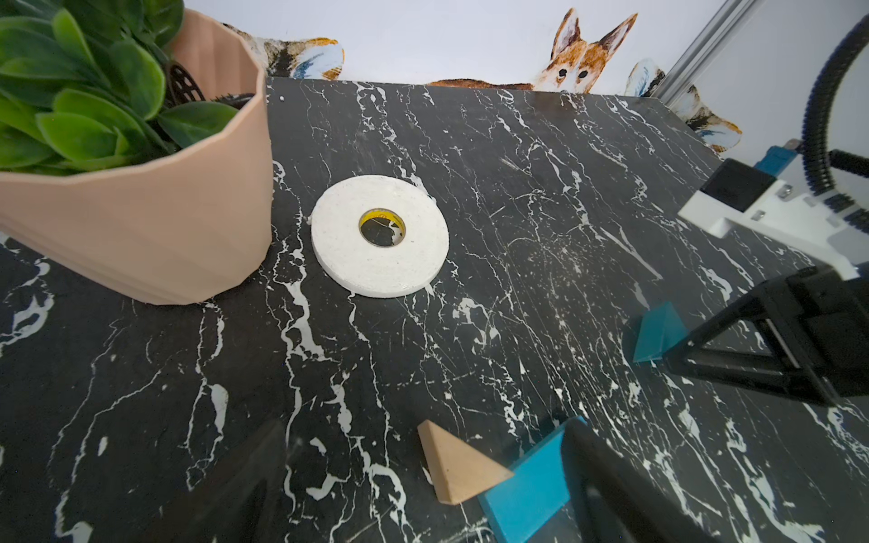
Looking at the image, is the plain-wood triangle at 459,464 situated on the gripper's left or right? right
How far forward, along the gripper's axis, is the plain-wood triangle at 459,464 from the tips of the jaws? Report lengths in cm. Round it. 4
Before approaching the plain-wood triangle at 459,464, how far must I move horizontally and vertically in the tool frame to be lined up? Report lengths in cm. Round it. 2 to the right and 8 down
